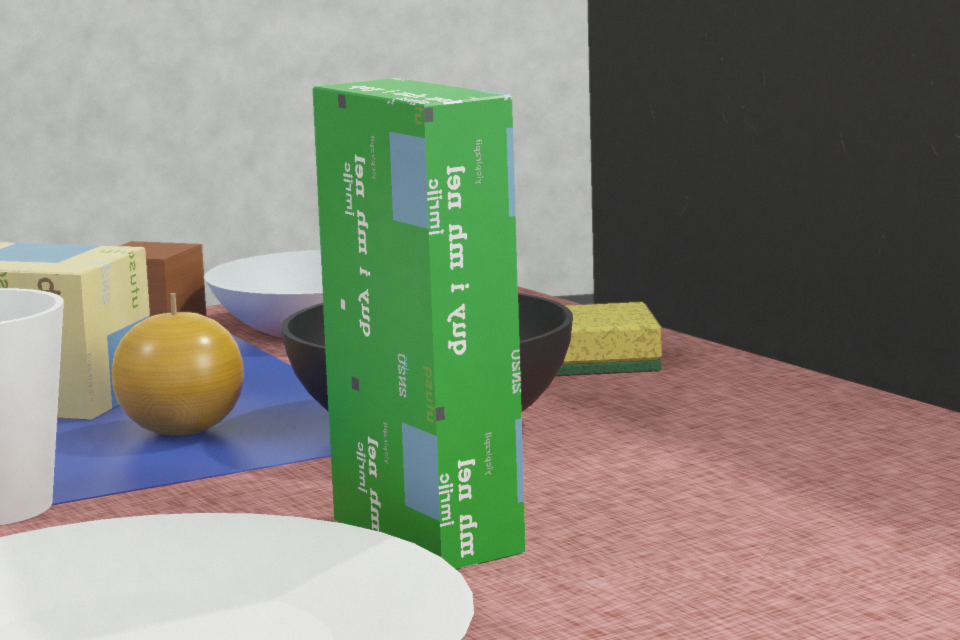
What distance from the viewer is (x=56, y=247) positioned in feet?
3.62

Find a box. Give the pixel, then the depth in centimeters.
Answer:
[422,314], 80.2 centimeters

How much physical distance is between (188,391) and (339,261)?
171mm

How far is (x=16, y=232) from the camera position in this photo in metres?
4.34

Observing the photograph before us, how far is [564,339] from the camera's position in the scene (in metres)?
0.99

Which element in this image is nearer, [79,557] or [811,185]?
[79,557]

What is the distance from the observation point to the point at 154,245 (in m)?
1.25

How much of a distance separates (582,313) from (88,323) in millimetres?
262

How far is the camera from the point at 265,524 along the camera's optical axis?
0.83 metres

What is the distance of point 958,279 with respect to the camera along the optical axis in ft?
3.85

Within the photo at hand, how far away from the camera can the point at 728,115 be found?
132.0cm

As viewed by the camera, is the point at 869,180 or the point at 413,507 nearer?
the point at 413,507

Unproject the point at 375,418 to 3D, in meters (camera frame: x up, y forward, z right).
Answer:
(-0.039, 0.845, -0.041)

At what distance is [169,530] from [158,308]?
0.40 meters

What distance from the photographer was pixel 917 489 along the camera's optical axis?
2.963 ft

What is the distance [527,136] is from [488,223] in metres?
3.67

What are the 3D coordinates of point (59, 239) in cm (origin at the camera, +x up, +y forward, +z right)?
(16.3, 435.7, -85.4)
